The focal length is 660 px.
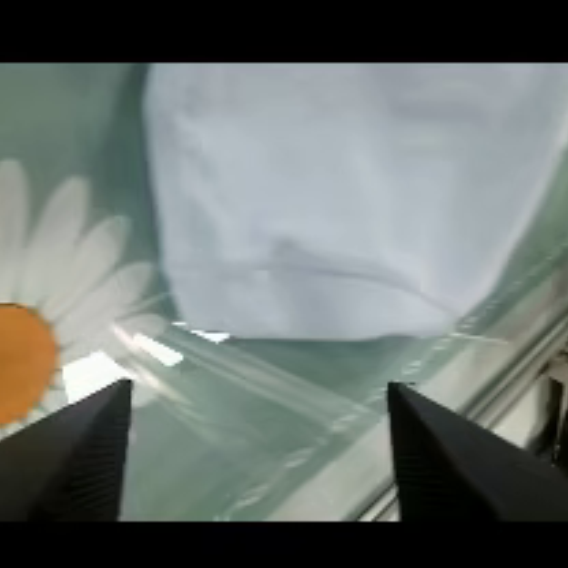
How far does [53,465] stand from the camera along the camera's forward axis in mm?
82

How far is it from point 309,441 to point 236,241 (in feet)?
0.39

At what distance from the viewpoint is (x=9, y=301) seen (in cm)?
18.6

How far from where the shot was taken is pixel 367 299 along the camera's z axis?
312 millimetres

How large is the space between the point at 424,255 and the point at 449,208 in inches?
0.97

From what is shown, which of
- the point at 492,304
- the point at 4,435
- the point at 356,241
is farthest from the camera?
the point at 492,304

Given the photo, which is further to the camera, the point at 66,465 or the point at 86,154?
the point at 86,154

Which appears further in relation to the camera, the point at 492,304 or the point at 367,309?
the point at 492,304

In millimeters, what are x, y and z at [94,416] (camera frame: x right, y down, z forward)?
(-29, 20, 99)

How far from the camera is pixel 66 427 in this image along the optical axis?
0.09 metres

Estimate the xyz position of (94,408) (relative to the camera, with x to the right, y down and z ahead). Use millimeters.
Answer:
(-30, 20, 102)

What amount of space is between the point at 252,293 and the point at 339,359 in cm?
7.8

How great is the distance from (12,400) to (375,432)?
0.735 ft

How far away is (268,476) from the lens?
0.978ft

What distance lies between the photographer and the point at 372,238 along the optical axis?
11.83 inches

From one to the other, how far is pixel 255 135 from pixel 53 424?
0.560 feet

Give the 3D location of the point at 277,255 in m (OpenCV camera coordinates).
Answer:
(-0.003, -0.012, 0.271)

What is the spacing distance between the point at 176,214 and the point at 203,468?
0.346 ft

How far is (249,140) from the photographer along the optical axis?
0.803 ft

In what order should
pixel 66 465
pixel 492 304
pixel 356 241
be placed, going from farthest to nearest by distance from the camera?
pixel 492 304 → pixel 356 241 → pixel 66 465

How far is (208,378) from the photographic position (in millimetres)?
254

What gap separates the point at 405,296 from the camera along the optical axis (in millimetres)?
319

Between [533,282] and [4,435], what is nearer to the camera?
[4,435]
